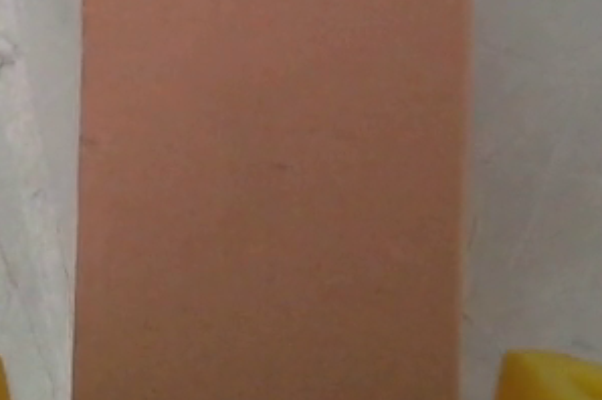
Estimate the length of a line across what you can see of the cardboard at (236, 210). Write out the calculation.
Actual span ≈ 3.9 cm
Opposite edges: (79, 206), (463, 216)
Apparent span = √((463 − 79)² + (216 − 206)²) = 384 px
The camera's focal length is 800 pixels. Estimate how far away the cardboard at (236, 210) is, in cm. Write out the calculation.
Depth = focal length × actual span / apparent span = 800 × 3.9 / 384 = 8.1 cm
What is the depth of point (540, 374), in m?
0.082
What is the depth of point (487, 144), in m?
0.175
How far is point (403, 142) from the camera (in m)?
0.079
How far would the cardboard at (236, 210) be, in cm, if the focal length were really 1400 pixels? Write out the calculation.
Depth = focal length × actual span / apparent span = 1400 × 3.9 / 384 = 14.2 cm
